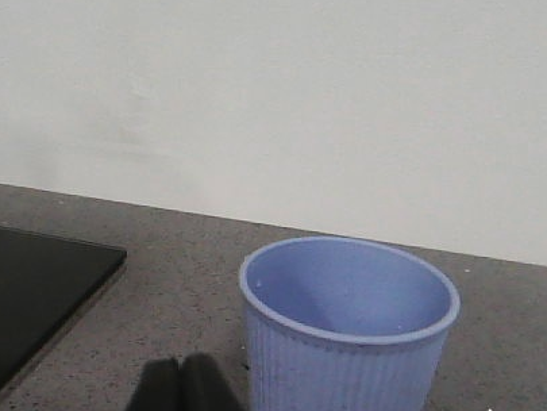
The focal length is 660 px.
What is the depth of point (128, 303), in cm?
45.0
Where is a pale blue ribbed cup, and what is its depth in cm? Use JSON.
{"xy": [349, 315], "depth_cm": 30.2}
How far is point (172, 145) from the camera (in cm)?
57.9
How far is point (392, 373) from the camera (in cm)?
22.9
